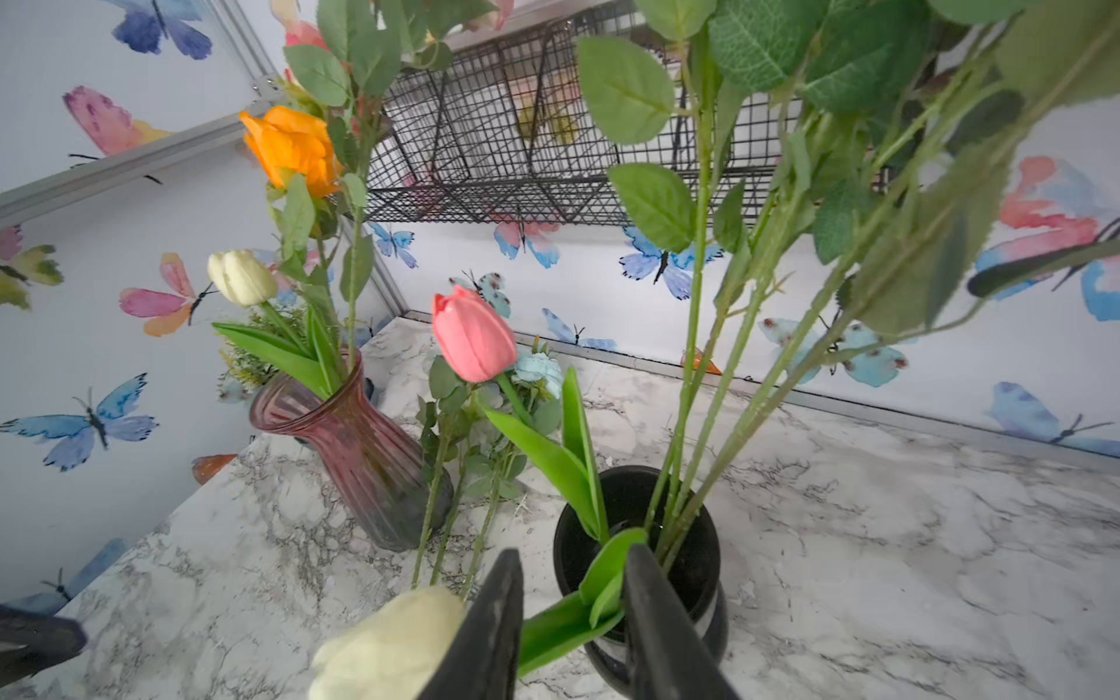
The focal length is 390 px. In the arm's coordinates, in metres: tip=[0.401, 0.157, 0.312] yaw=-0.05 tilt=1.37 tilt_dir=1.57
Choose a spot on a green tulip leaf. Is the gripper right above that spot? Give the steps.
Green tulip leaf: pixel (599, 583)
Going straight down, the gripper lands: below the image
Offset right in the image ≈ -0.001 m
Offset up in the image ≈ 0.027 m
Image right, in the arm's axes = (cos(yaw), sin(yaw)) = (cos(-0.05), sin(-0.05)) = (0.999, -0.050)
Image up, in the arm's axes = (-sin(yaw), cos(yaw)) = (0.050, 0.999)
Move = offset right × image right + offset up × image up = -0.001 × (0.999, -0.050) + 0.027 × (0.050, 0.999) = (0.000, 0.027) m
Target = tip + move = (0.401, 0.157) + (0.000, 0.027) = (0.401, 0.184) m
Distance to move = √(0.000² + 0.027²) = 0.027 m
Lined up (within 0.02 m)? 0.027 ≥ 0.02, so no
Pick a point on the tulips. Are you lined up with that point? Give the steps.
Tulips: pixel (473, 333)
Going straight down, the gripper lands: below the image
Offset right in the image ≈ -0.044 m
Offset up in the image ≈ 0.103 m
Image right, in the arm's axes = (cos(yaw), sin(yaw)) = (cos(-0.05), sin(-0.05)) = (0.999, -0.050)
Image up, in the arm's axes = (-sin(yaw), cos(yaw)) = (0.050, 0.999)
Move = offset right × image right + offset up × image up = -0.044 × (0.999, -0.050) + 0.103 × (0.050, 0.999) = (-0.039, 0.105) m
Target = tip + move = (0.401, 0.157) + (-0.039, 0.105) = (0.362, 0.262) m
Distance to move = √((-0.039)² + 0.105²) = 0.112 m
Lined up (within 0.02 m)? 0.112 ≥ 0.02, so no
